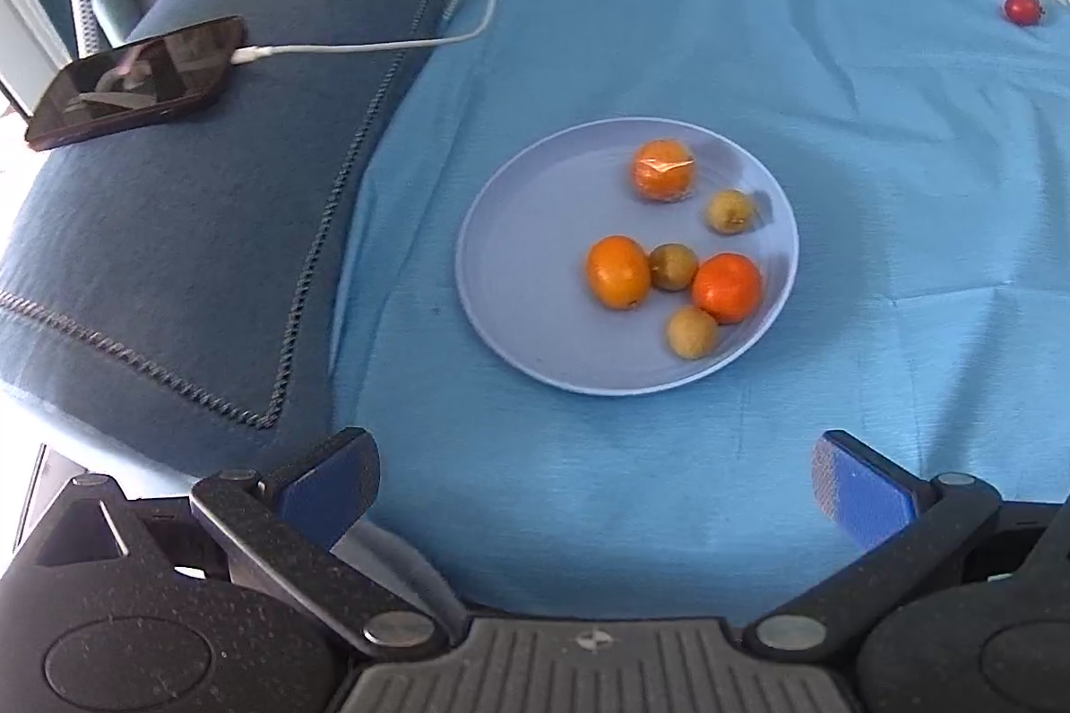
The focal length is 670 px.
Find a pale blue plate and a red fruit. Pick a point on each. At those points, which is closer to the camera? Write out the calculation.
Pale blue plate: at (521, 231), depth ≈ 41.0 cm
Red fruit: at (1022, 7), depth ≈ 46.3 cm
Comparison: 41.0 < 46.3
Closer to the camera: pale blue plate
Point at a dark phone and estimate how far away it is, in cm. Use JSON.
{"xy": [140, 79], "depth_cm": 31.3}
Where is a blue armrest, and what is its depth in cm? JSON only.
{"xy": [198, 213], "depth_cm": 30.1}
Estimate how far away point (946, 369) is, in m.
0.325
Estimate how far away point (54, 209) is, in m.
0.273
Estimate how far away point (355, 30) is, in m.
0.436
